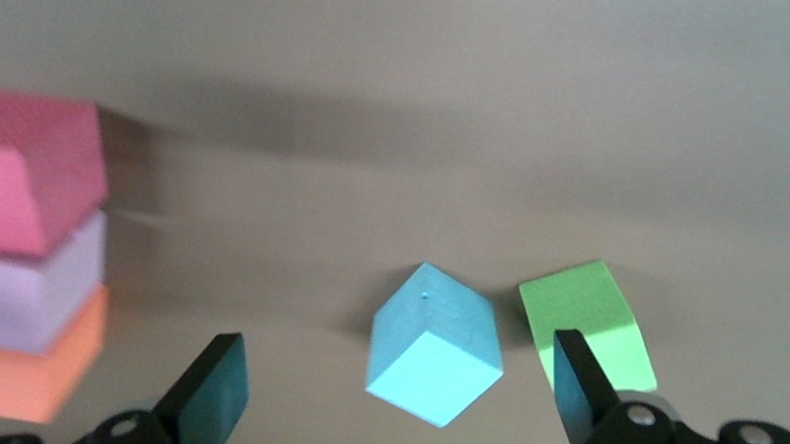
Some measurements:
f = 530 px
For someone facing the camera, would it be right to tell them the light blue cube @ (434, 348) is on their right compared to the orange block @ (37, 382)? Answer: no
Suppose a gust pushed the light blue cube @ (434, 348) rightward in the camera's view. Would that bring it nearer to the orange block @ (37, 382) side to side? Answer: no
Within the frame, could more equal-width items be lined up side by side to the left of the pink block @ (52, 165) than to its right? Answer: no
